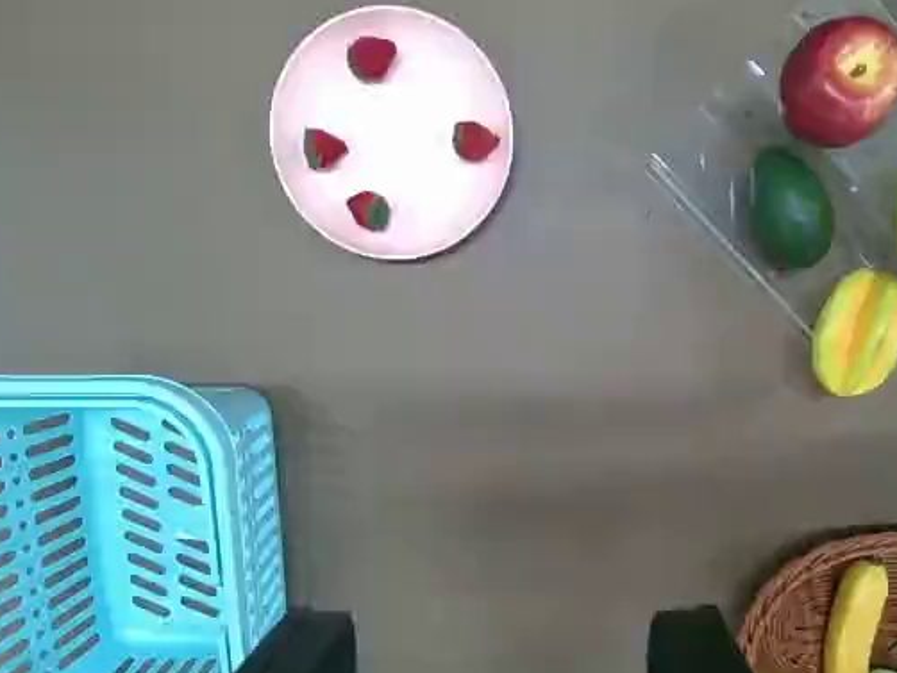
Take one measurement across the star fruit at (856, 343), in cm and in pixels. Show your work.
Physical span ~ 10.4 cm
Edges: (833, 395), (887, 274)
Apparent span = sqrt((887 - 833)**2 + (395 - 274)**2) = 133 px
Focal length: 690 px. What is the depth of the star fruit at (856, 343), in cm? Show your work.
Depth = focal length * physical span / apparent span = 690 * 10.4 / 133 = 54.0 cm
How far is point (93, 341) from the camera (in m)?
0.610
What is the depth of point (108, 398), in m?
0.437
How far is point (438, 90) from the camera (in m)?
0.569
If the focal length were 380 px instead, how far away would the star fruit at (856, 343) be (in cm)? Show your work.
Depth = focal length * physical span / apparent span = 380 * 10.4 / 133 = 29.7 cm
